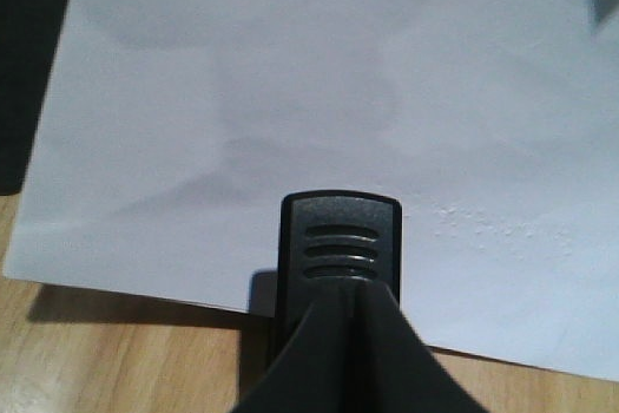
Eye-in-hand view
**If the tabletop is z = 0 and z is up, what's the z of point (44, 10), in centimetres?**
Its height is 0.0 centimetres.

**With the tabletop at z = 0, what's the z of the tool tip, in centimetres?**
The drop is 9.9 centimetres.

